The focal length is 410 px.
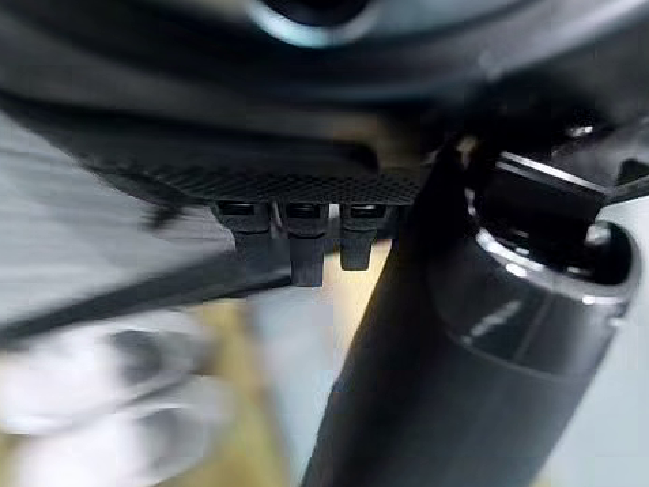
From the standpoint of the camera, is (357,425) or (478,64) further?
(357,425)

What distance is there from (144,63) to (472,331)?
53 mm

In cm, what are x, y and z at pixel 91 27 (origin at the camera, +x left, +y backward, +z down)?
(2.6, -5.0, -2.4)

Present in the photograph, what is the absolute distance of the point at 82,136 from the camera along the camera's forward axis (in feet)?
0.21

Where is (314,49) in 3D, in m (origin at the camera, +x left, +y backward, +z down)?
(0.001, -0.051, -0.023)

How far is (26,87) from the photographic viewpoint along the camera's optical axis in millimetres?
56

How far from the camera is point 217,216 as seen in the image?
11.5 centimetres

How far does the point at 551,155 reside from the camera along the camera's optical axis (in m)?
0.06

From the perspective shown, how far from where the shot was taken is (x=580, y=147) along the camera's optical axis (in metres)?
0.06

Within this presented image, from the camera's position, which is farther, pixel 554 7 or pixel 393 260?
pixel 393 260

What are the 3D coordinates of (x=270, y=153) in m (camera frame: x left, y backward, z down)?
(0.009, -0.068, -0.014)

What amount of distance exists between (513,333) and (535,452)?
2.5 centimetres

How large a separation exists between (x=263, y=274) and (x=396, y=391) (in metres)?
0.09

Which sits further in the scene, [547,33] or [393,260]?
[393,260]

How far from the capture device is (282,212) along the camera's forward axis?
0.384 ft

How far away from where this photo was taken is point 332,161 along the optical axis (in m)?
0.07

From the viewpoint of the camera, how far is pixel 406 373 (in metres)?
0.06

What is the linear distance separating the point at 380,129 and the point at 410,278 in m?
0.02

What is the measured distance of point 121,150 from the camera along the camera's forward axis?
6.6 centimetres
